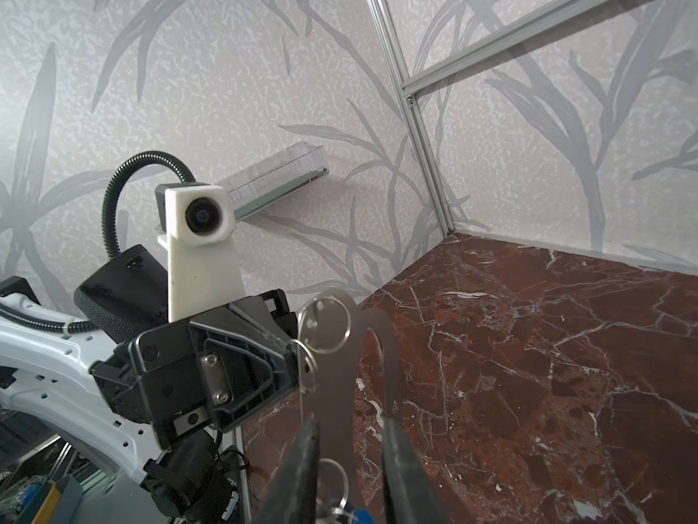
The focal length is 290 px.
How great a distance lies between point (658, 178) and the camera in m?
0.451

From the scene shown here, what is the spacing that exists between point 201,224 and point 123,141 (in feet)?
1.858

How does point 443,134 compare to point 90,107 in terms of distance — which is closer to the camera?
point 90,107

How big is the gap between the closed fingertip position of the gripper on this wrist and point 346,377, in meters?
0.037

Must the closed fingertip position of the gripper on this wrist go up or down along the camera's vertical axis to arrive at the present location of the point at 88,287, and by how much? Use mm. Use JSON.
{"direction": "up", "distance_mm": 34}

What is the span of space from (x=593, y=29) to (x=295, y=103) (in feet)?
1.788

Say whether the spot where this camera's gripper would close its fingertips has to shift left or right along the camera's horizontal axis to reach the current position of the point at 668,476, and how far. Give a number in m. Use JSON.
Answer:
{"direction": "right", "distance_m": 0.307}

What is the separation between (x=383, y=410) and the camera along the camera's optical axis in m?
0.481

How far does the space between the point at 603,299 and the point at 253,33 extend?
0.810 m

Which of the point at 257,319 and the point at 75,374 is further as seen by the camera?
the point at 75,374

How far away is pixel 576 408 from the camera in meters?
0.363

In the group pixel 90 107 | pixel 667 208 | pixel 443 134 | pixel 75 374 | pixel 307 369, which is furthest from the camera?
pixel 443 134

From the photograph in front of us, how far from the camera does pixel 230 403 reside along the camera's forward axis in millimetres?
164

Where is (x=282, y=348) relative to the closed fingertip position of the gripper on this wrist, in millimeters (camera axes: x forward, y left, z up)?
(41, 28, 14)

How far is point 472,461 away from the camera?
0.364 m

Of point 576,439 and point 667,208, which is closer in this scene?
point 576,439

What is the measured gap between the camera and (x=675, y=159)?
1.398 feet

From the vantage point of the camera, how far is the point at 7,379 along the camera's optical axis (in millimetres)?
305

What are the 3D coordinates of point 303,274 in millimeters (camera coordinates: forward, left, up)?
(783, 121, -32)

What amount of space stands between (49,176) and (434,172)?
864 mm

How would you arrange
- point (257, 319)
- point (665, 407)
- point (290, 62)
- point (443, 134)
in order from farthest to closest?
point (443, 134) → point (290, 62) → point (665, 407) → point (257, 319)

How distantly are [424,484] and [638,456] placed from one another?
393mm

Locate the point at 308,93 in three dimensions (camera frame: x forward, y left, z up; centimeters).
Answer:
(69.9, 9.7, 37.2)

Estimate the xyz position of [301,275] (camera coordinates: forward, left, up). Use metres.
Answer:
(0.781, 0.127, -0.035)

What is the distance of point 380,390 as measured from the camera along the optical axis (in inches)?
20.26

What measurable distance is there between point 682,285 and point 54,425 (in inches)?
34.84

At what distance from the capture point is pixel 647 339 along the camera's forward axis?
391 mm
